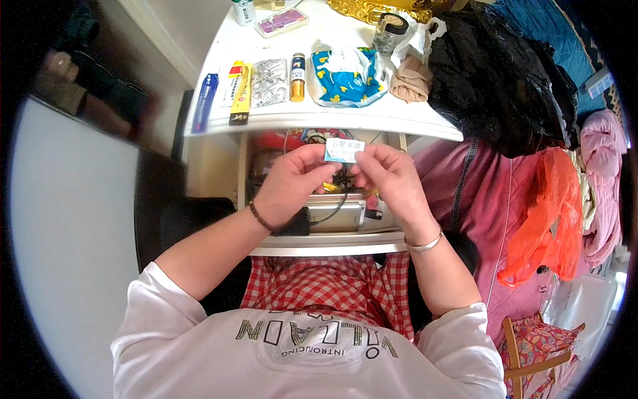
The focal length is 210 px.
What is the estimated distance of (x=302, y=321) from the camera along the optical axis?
231mm

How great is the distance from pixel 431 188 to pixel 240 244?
43.6 cm

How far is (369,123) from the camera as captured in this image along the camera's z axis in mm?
277

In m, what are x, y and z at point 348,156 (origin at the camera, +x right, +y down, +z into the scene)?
(0.034, -0.059, 0.269)

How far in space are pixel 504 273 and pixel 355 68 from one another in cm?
37.1

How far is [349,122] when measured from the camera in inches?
10.81

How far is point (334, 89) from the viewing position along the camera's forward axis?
0.231 meters

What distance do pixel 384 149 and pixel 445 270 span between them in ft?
0.629

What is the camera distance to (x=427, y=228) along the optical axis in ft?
0.792

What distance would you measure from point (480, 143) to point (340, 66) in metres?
0.323

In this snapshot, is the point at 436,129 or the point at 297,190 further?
the point at 436,129

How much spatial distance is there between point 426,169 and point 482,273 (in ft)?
0.959

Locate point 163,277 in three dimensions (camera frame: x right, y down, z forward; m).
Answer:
(-0.217, 0.103, 0.200)

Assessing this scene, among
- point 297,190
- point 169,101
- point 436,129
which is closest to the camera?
point 297,190

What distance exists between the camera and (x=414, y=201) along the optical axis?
23.6 cm

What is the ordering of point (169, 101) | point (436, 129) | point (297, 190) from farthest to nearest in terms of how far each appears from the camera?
point (169, 101)
point (436, 129)
point (297, 190)

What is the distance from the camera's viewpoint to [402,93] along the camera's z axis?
26.3cm

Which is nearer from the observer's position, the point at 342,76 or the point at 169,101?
the point at 342,76

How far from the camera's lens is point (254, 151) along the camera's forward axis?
1.305 feet

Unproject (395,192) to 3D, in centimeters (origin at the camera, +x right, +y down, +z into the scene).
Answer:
(8.8, -1.0, 23.9)

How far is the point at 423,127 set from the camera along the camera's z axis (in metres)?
0.282

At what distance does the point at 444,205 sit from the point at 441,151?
0.418 ft

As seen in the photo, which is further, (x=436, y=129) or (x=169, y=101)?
(x=169, y=101)
